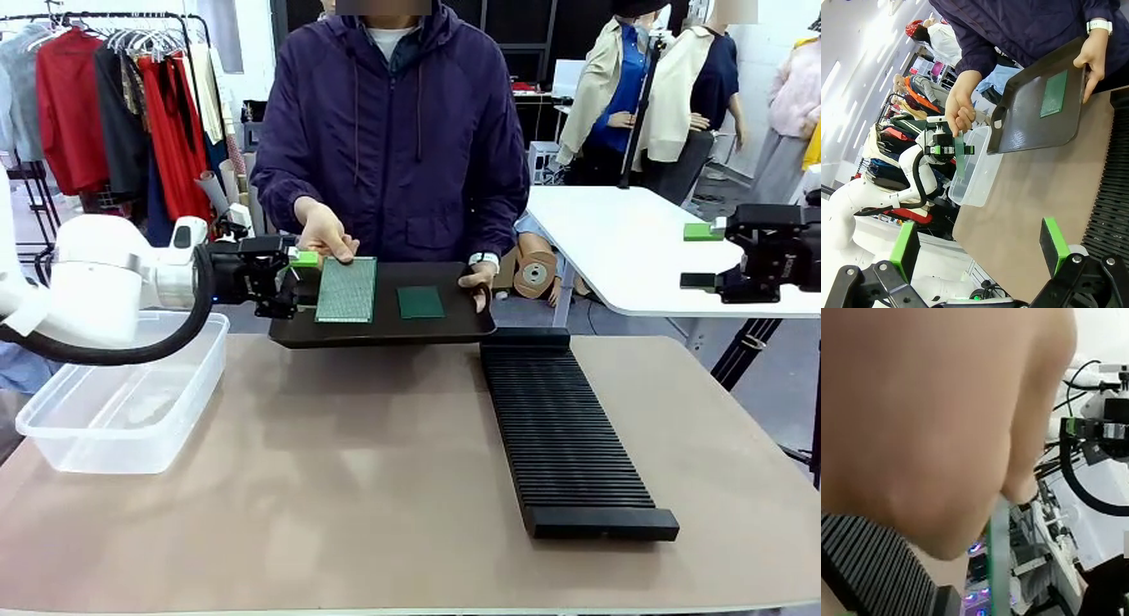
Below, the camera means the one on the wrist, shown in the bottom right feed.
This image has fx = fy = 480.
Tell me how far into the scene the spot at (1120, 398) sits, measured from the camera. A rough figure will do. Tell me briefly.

Roughly 70 cm from the viewpoint.

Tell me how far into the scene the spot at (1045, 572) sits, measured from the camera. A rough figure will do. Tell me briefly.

Roughly 282 cm from the viewpoint.

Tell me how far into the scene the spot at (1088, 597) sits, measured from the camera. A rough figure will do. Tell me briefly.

Roughly 290 cm from the viewpoint.

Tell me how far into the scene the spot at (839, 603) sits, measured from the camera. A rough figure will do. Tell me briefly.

Roughly 49 cm from the viewpoint.

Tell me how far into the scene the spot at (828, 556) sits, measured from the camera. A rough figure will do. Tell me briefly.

Roughly 48 cm from the viewpoint.

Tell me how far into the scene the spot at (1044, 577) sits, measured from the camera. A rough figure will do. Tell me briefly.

Roughly 291 cm from the viewpoint.

